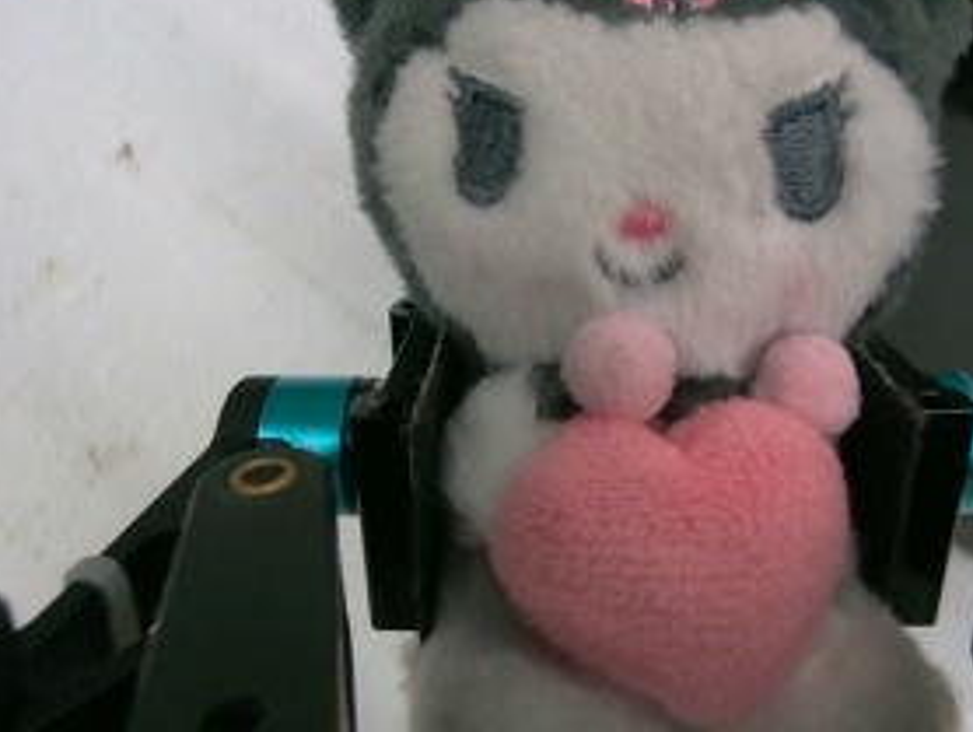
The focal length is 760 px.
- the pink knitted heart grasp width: 0.022 m
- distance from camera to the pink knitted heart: 0.047 m
